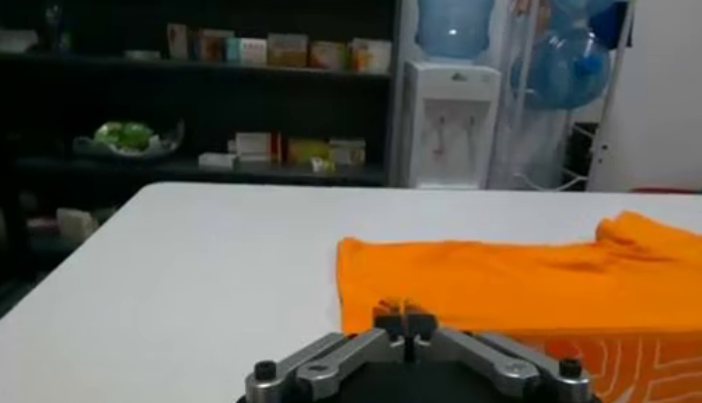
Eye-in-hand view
Tell me the distance between the camera and pixel 122,393. (Unit: cm)

Around 30.0 cm.

Given pixel 691,63 and pixel 233,290, return the one farther from the camera.

Pixel 691,63.

I need to know: is pixel 579,139 over 140 cm from the camera?

Yep.

